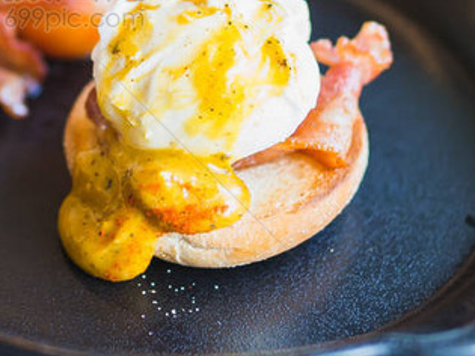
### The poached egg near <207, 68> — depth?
~42.8 cm

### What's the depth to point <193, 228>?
~41.7 cm

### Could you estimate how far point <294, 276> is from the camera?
~42.8 cm

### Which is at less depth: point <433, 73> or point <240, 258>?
Point <240, 258>

